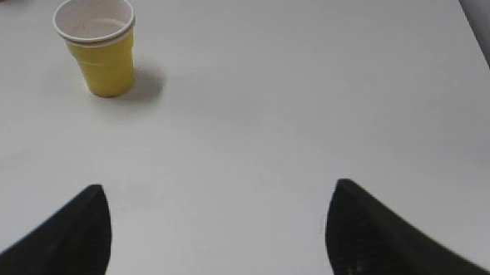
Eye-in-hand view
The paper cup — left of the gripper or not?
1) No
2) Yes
2
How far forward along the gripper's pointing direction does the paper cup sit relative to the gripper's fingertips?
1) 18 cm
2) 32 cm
2
